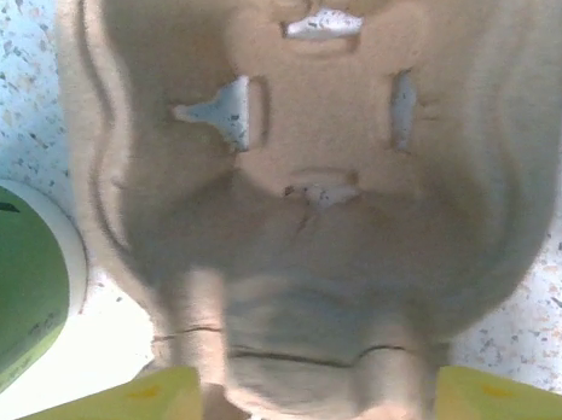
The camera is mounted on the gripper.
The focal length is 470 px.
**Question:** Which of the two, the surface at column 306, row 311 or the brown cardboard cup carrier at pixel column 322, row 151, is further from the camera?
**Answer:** the brown cardboard cup carrier at pixel column 322, row 151

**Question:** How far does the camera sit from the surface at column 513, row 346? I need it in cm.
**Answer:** 14.0 cm

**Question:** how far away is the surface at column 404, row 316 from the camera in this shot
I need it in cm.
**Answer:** 10.2 cm

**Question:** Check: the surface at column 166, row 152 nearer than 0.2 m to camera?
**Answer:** yes

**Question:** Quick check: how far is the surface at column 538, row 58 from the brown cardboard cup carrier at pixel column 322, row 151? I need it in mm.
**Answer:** 64 mm

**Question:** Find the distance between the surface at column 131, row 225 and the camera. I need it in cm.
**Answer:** 11.6 cm

